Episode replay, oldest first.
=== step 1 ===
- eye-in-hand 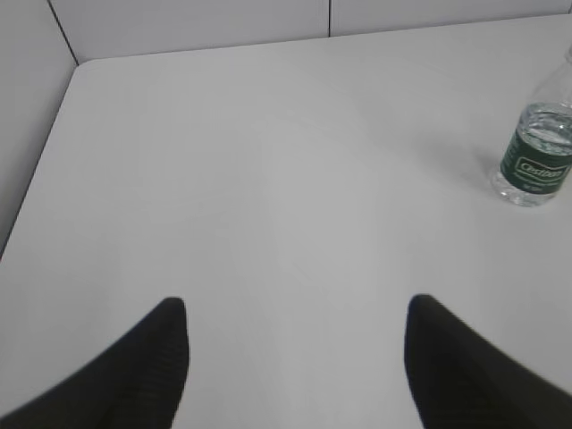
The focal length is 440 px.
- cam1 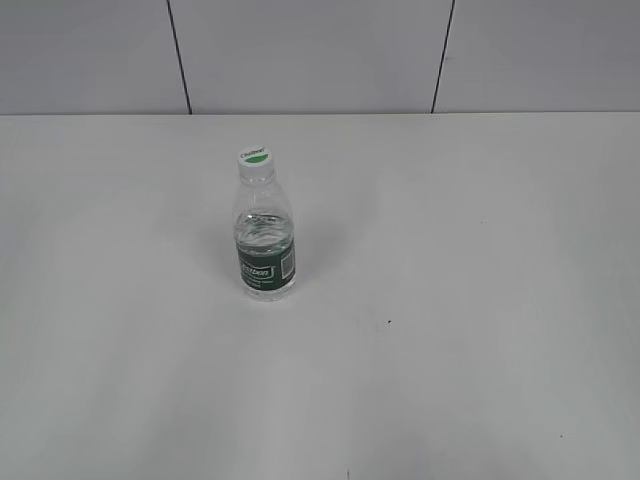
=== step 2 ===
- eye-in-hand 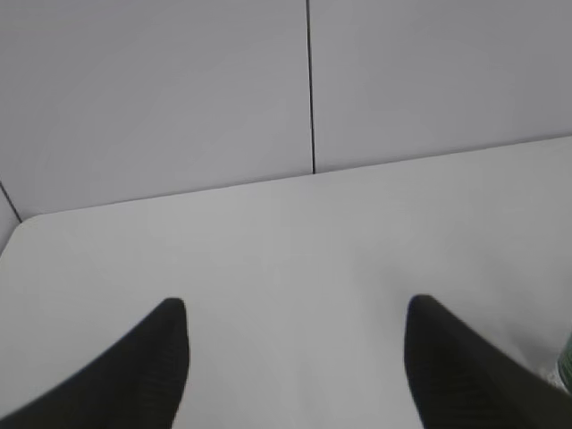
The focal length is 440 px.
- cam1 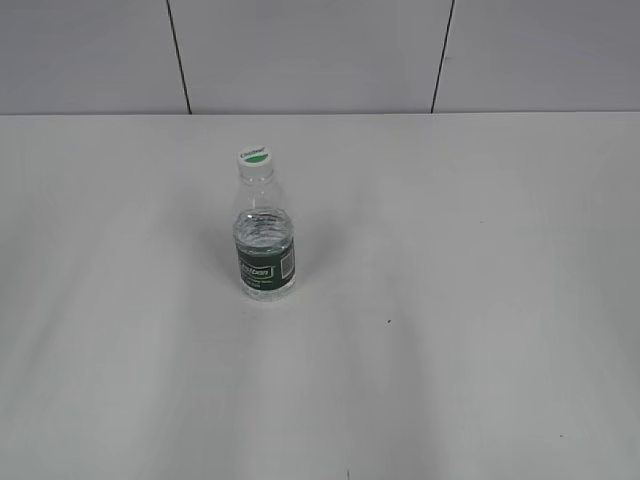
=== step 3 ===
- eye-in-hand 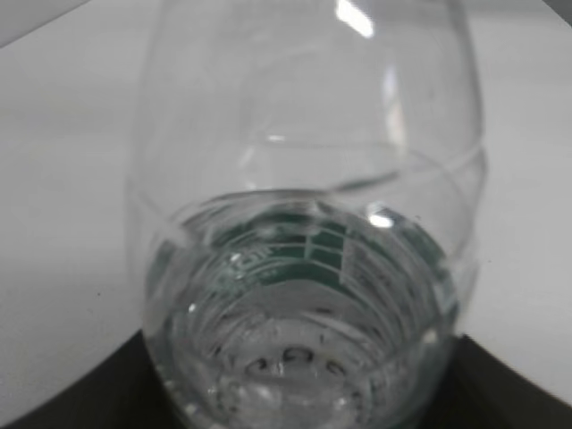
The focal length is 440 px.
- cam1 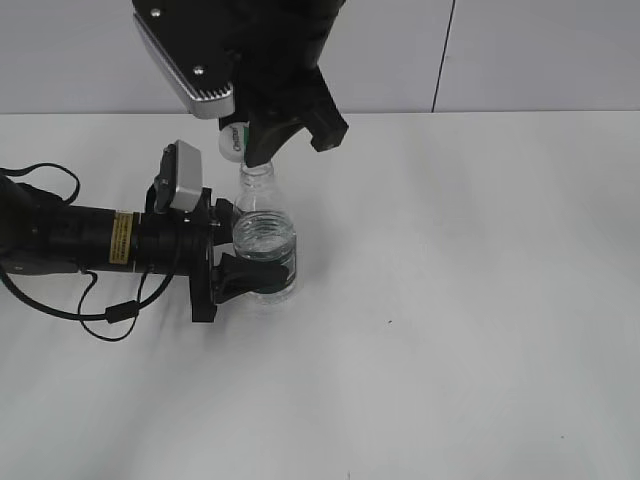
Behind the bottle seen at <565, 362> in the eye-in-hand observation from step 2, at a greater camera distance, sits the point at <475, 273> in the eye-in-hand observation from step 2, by 0.15 m.
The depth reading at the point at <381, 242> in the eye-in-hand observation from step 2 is 0.52 m.
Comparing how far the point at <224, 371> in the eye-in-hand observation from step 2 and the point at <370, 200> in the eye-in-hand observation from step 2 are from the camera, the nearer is the point at <224, 371> in the eye-in-hand observation from step 2.
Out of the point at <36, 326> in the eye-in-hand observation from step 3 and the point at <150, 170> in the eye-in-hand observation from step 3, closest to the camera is the point at <36, 326> in the eye-in-hand observation from step 3.
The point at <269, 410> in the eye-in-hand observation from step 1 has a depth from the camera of 0.34 m.
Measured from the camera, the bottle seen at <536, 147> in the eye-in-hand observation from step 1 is 0.40 m away.
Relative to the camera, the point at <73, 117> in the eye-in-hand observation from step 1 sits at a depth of 0.61 m.
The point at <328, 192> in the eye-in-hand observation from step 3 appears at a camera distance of 0.26 m.
